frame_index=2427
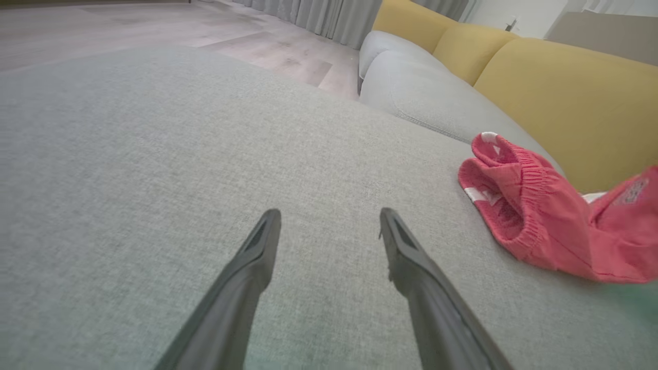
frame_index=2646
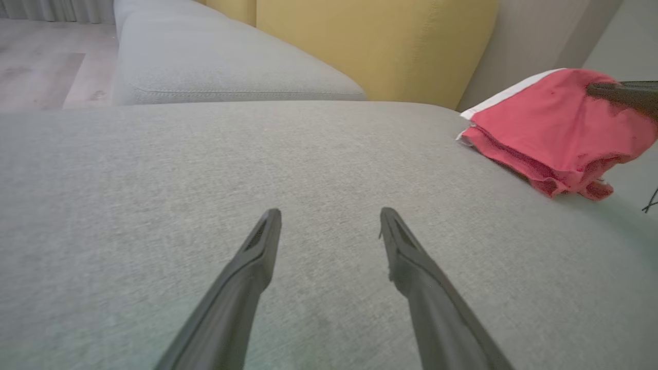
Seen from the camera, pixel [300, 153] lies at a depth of 0.219 m.
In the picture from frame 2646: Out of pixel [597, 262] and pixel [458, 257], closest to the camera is pixel [458, 257].
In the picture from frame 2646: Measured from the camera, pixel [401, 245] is 0.083 m away.
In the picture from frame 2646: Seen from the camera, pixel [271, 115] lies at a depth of 0.286 m.
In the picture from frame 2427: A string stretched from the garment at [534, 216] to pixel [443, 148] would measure 0.164 m.
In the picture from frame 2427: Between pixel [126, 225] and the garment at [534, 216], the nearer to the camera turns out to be pixel [126, 225].
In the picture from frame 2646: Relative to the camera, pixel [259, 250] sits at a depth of 0.082 m.
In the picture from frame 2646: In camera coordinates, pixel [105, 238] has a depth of 0.121 m.
